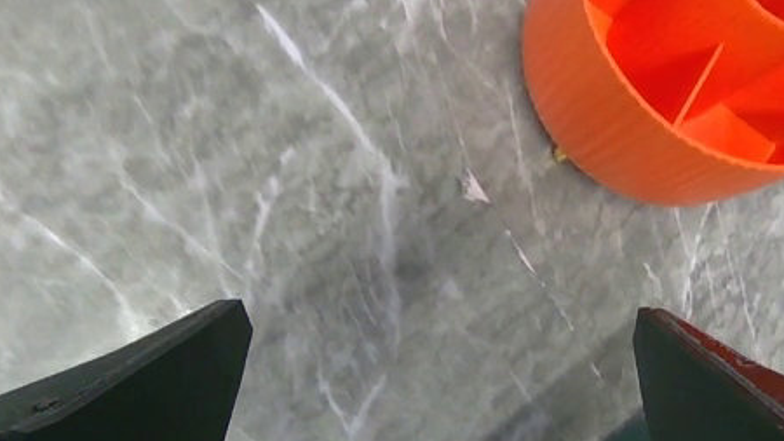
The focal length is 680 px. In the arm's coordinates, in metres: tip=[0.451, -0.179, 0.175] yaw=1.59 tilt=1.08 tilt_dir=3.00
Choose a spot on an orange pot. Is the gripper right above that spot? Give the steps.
Orange pot: pixel (608, 131)
Where the gripper would land: (351, 340)
Offset right in the image ≈ 0.090 m
Offset up in the image ≈ 0.081 m
Image right, in the arm's axes = (cos(yaw), sin(yaw)) = (cos(1.59), sin(1.59)) = (-0.019, 1.000)
Image up, in the arm's axes = (-sin(yaw), cos(yaw)) = (-1.000, -0.019)
Move = offset right × image right + offset up × image up = 0.090 × (-0.019, 1.000) + 0.081 × (-1.000, -0.019) = (-0.083, 0.088) m
New position = tip + move = (0.451, -0.179) + (-0.083, 0.088) = (0.368, -0.091) m
Length of the move = √((-0.083)² + 0.088²) = 0.121 m
Lined up (within 0.02 m)? 0.121 ≥ 0.02, so no
